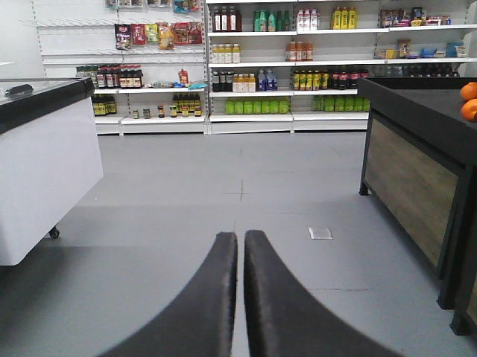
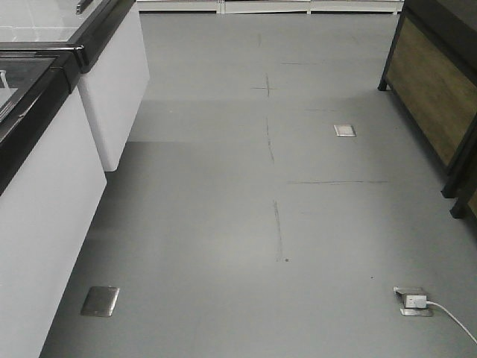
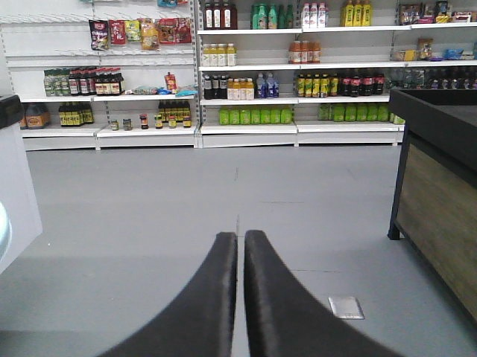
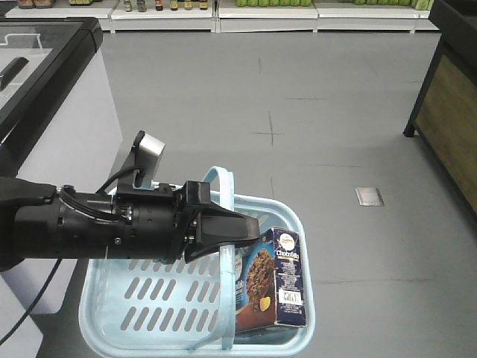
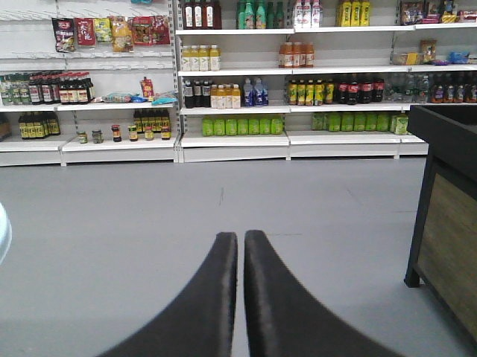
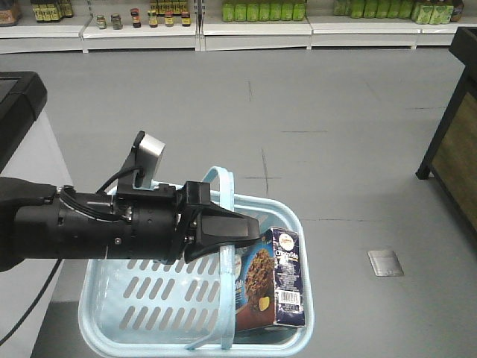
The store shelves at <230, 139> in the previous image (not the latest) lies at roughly 3.1 m from the camera.
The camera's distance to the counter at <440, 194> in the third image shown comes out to 1.4 m.
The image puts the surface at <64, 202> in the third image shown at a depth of 2.4 m.
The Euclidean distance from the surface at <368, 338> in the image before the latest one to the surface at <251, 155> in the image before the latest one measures 2.9 m.
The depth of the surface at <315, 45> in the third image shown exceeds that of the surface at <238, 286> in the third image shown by 3.2 m.
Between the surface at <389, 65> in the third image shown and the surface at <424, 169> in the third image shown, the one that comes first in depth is the surface at <424, 169> in the third image shown.
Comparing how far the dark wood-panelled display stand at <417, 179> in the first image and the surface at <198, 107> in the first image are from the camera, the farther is the surface at <198, 107> in the first image.
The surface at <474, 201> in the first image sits 1.2 m from the camera.
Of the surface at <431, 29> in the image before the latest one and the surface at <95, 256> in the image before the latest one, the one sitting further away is the surface at <431, 29> in the image before the latest one.
